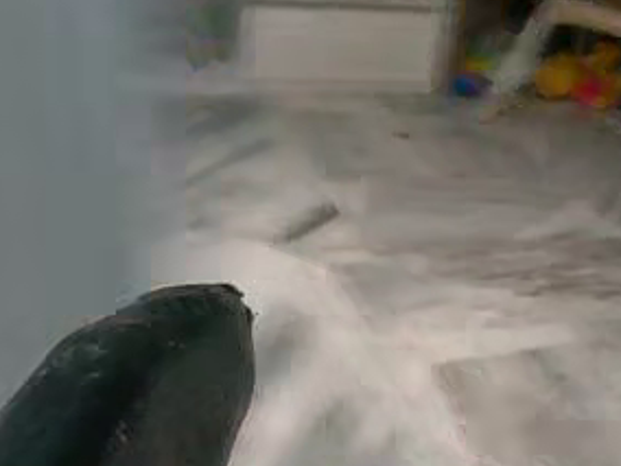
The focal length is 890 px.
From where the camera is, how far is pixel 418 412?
124.0 cm

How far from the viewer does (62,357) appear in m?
0.084

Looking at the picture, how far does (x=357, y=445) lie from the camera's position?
1179 millimetres

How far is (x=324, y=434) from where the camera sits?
1.198 metres
